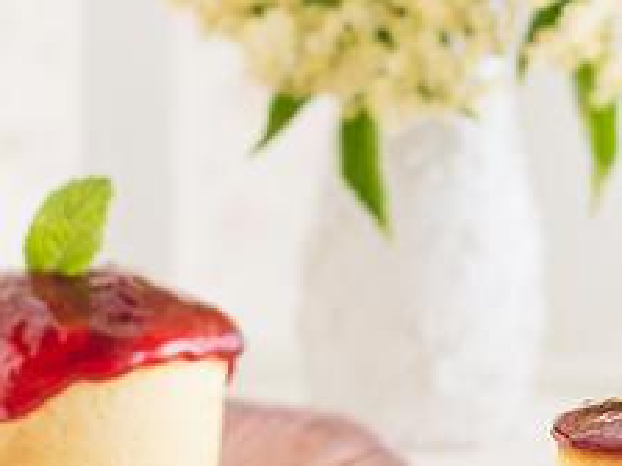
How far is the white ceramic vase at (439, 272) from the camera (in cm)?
134.4
